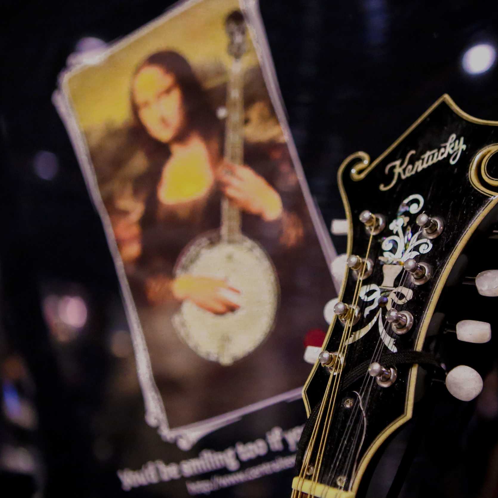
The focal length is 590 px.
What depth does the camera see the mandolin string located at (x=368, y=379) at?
~0.281 m
